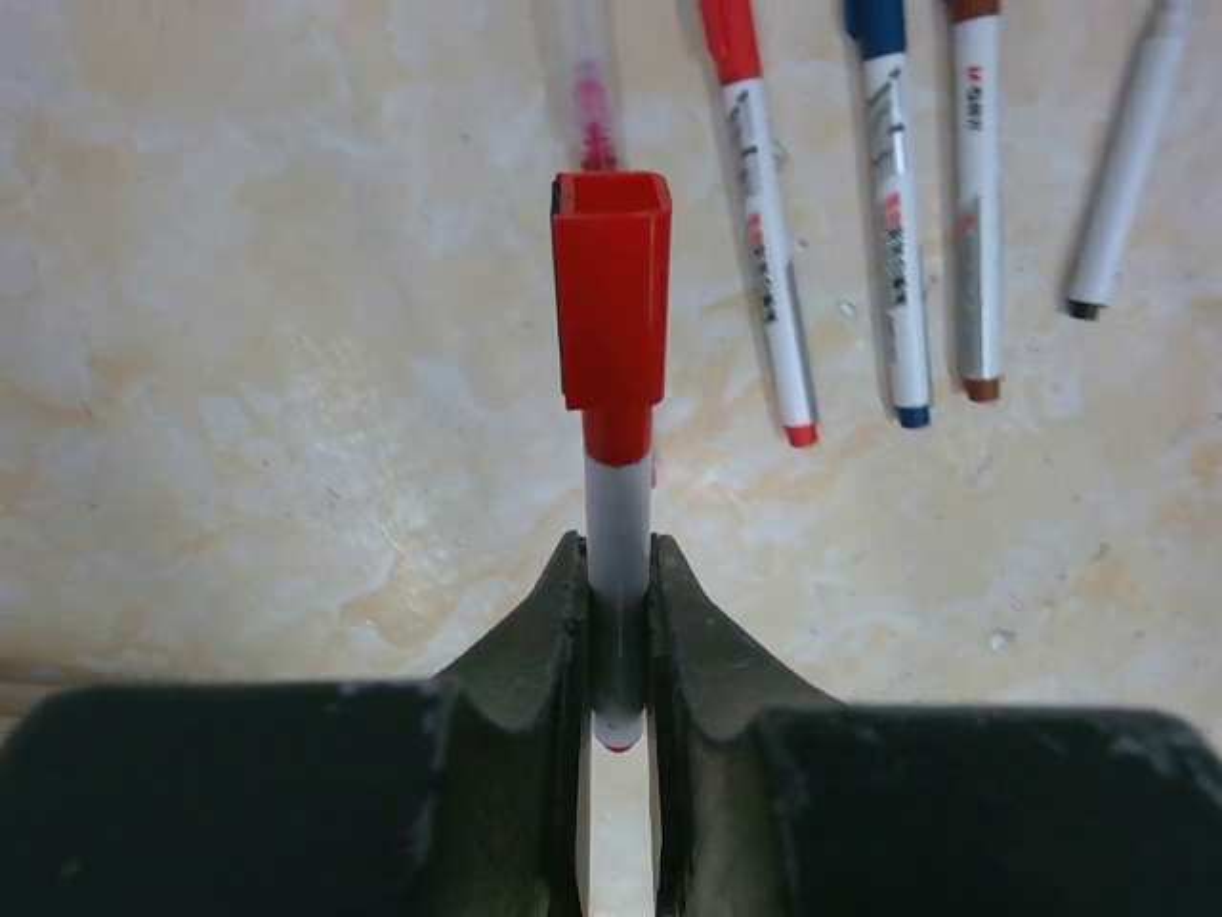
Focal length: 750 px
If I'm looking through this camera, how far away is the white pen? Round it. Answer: 9 centimetres
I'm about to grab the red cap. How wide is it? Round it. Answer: 1 centimetre
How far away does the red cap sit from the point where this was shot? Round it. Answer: 7 centimetres
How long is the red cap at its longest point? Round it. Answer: 3 centimetres
